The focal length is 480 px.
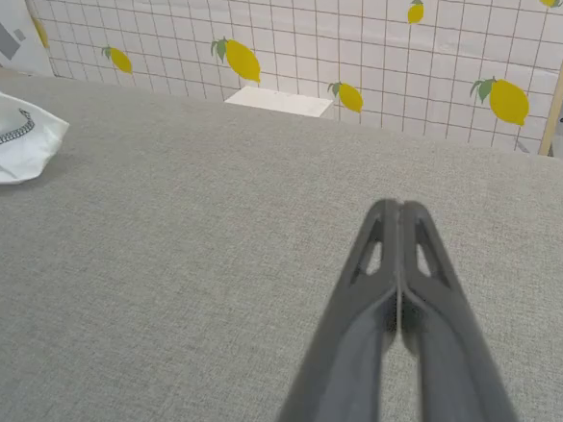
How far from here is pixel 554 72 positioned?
79.0 cm

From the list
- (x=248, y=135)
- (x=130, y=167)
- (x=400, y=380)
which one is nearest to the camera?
(x=400, y=380)

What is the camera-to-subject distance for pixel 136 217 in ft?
1.233

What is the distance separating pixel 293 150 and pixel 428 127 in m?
0.607

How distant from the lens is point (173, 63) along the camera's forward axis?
1.170m

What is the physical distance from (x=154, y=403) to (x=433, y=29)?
0.812m

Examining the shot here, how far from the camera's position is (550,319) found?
26.7 cm

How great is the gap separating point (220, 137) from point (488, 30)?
0.605 meters

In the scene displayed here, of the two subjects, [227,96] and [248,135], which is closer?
[248,135]

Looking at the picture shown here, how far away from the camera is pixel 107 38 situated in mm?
1211

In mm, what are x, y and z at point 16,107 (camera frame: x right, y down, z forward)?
(-199, -81, 404)

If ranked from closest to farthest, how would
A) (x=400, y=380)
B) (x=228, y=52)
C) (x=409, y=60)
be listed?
(x=400, y=380), (x=409, y=60), (x=228, y=52)

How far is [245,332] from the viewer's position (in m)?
0.286

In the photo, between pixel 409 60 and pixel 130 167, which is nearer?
pixel 130 167

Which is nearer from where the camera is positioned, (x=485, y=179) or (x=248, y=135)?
(x=485, y=179)

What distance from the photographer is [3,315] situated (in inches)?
12.53

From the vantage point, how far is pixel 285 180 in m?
0.402

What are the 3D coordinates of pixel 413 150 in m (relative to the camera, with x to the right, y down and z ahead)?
(0.126, -0.057, 0.436)

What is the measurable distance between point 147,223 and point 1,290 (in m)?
0.092

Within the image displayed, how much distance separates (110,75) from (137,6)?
22.0cm

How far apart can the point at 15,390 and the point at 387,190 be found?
263 millimetres

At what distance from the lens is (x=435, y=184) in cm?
38.8

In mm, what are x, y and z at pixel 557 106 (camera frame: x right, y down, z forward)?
(533, -201, 824)
